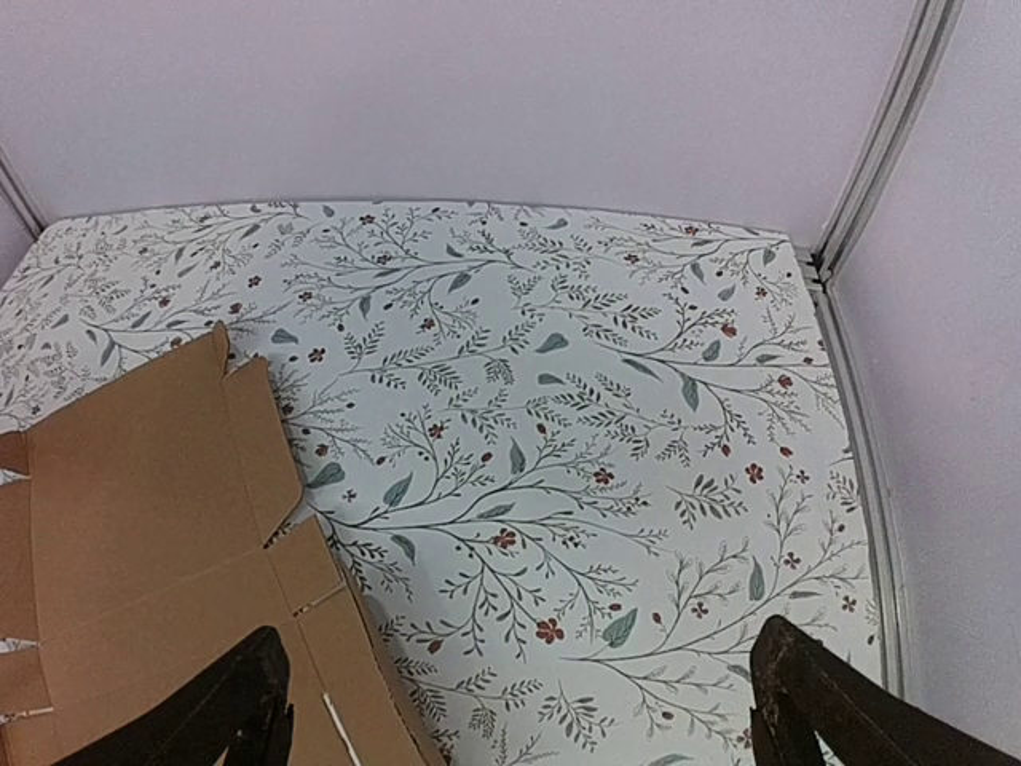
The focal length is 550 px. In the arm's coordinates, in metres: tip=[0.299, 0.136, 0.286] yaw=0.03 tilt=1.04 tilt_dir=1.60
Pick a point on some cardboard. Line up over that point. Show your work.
Cardboard: pixel (139, 562)
Spot straight below the gripper: (522, 697)
Error right in the image: about -0.317 m
Error up in the image: about 0.078 m
Image right, in the arm's axes = (cos(yaw), sin(yaw)) = (cos(0.03), sin(0.03)) = (1.000, 0.030)
Image up, in the arm's axes = (-sin(yaw), cos(yaw)) = (-0.030, 1.000)
Move = error right * image right + error up * image up = -0.317 * (1.000, 0.030) + 0.078 * (-0.030, 1.000) = (-0.319, 0.068) m
Target = tip + move = (0.299, 0.136) + (-0.319, 0.068) = (-0.020, 0.204) m
Length of the move = sqrt((-0.319)^2 + 0.068^2) = 0.326 m
Already lined up (within 0.02 m)? 0.326 >= 0.02, so no
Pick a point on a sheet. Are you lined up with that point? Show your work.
Sheet: pixel (565, 422)
Spot straight below the gripper: (522, 697)
Error right in the image: about 0.040 m
Error up in the image: about 0.214 m
Image right, in the arm's axes = (cos(yaw), sin(yaw)) = (cos(0.03), sin(0.03)) = (1.000, 0.030)
Image up, in the arm's axes = (-sin(yaw), cos(yaw)) = (-0.030, 1.000)
Move = error right * image right + error up * image up = 0.040 * (1.000, 0.030) + 0.214 * (-0.030, 1.000) = (0.034, 0.215) m
Target = tip + move = (0.299, 0.136) + (0.034, 0.215) = (0.333, 0.351) m
Length of the move = sqrt(0.034^2 + 0.215^2) = 0.218 m
Lined up (within 0.02 m)? 0.218 >= 0.02, so no
